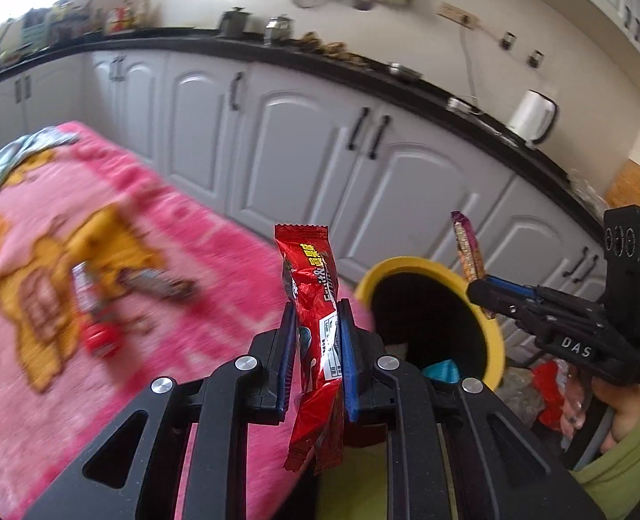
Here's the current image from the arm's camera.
The red tube at (93, 316) and the dark wrapper at (158, 282) sit about 7 cm from each other.
When the fluffy pink blanket at (207, 249) and the dark wrapper at (158, 282) are compared by distance to the camera, the closer is the dark wrapper.
Seen from the camera, the spot at (267, 278) lies at a depth of 27 cm.
